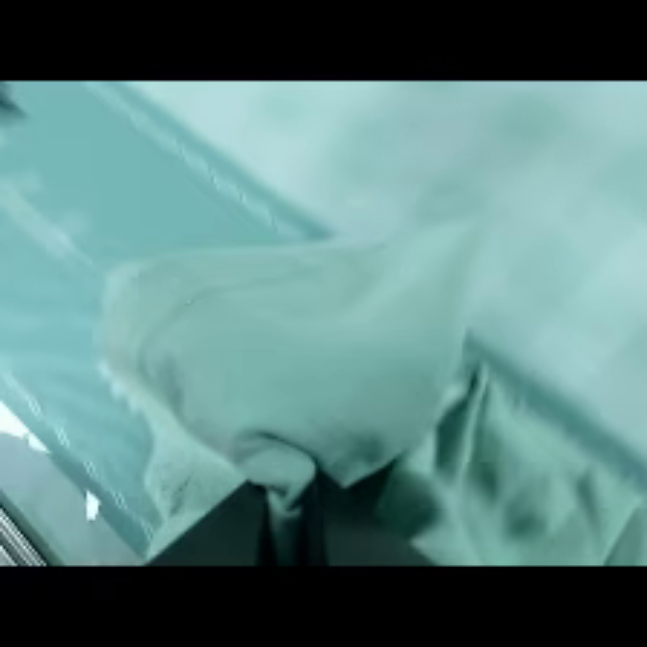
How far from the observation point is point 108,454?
1.655 feet

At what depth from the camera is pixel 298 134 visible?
1.607 feet

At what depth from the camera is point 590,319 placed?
0.39 metres

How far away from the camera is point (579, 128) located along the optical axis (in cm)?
41.8

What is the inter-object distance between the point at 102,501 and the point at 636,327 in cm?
38.3

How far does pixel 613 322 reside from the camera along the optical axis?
1.274 ft

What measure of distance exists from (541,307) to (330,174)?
17.4 centimetres

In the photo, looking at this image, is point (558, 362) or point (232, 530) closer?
point (232, 530)

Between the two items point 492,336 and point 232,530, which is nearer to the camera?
point 232,530

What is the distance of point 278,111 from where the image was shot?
49.8 centimetres

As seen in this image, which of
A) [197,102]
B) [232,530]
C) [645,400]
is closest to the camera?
[232,530]

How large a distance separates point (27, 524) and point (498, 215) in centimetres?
41.7

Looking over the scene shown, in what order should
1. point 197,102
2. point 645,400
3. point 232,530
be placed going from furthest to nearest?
1. point 197,102
2. point 645,400
3. point 232,530

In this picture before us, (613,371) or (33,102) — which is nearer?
(613,371)

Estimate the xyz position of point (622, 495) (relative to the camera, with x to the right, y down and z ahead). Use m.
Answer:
(0.190, 0.076, 0.370)

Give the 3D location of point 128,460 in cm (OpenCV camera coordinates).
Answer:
(-11.4, 7.6, 49.6)

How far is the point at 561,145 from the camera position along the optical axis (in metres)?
0.42

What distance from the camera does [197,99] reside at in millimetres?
524

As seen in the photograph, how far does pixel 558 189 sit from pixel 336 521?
0.34 metres

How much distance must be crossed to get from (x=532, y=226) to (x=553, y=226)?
1.2 centimetres

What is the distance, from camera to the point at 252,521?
154mm

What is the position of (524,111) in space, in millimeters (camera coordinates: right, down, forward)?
(157, -160, 428)

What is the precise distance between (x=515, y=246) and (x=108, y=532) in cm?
35.2
